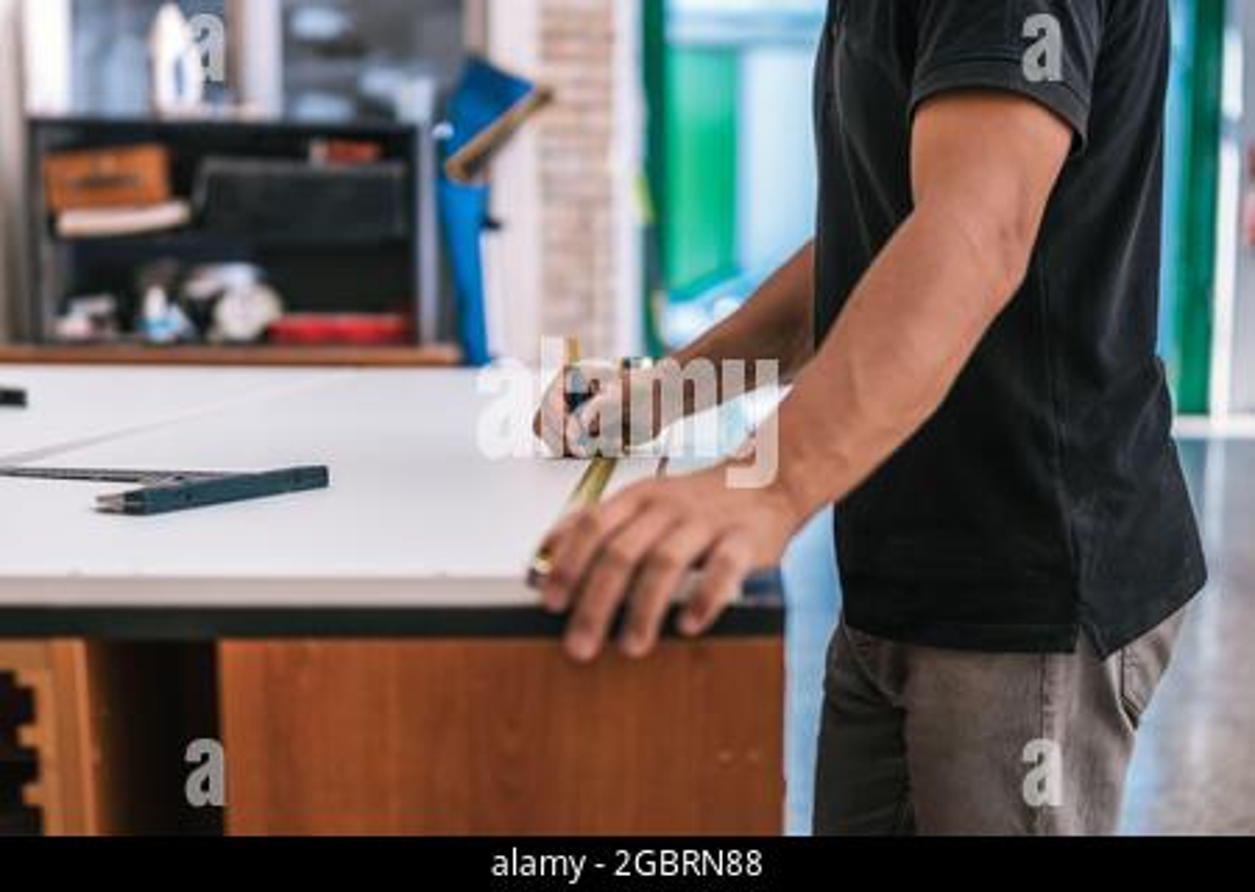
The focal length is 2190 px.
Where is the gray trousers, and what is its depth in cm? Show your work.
Pixel: (980, 737)
Edges: (821, 754), (1139, 723)
Span in the image = √((1139 - 821)² + (754 - 723)²) = 320 px
True span ≈ 30.0 cm
Depth = focal length · true span / span in the image = 2190 · 30.0 / 320 = 205.3 cm
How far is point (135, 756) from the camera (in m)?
1.89
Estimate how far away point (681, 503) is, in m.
1.67
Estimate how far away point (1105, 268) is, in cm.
199.4
